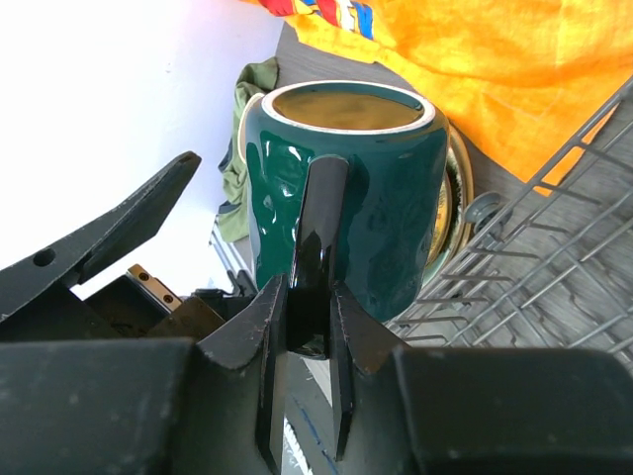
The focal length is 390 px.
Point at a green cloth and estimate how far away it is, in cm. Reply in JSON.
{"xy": [258, 78], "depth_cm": 70.8}
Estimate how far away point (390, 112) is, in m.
0.164
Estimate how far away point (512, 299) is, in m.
0.325
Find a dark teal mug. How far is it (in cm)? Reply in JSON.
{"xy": [394, 163], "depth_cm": 13.2}
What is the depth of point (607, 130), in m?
0.277
